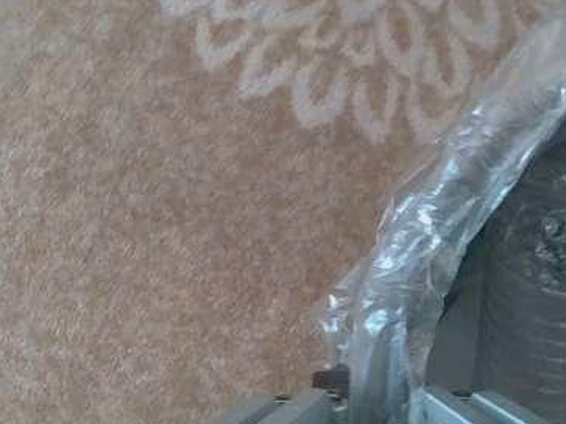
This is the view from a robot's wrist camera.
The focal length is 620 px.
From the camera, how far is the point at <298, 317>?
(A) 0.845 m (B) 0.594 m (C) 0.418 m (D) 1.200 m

(C)

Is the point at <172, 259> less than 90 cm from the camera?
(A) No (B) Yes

(B)

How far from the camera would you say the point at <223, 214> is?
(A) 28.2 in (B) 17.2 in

(B)

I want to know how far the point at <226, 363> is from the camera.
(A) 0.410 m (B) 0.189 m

(A)

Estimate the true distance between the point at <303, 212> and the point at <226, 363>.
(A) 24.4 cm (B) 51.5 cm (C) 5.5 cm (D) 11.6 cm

(D)

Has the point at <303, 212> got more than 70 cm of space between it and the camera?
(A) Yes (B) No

(B)

